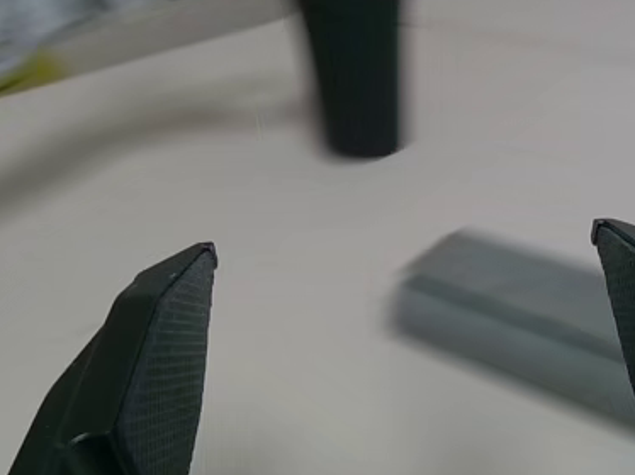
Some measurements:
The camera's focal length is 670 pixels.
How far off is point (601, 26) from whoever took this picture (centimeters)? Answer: I'd estimate 59 centimeters.
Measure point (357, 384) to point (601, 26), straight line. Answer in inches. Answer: Approximately 19 inches.
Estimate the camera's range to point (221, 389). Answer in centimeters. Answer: Close to 25 centimeters.
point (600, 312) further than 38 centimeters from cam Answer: Nope.
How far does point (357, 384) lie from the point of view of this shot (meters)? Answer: Roughly 0.24 meters from the viewpoint.
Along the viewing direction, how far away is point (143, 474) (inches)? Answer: 3 inches, roughly.
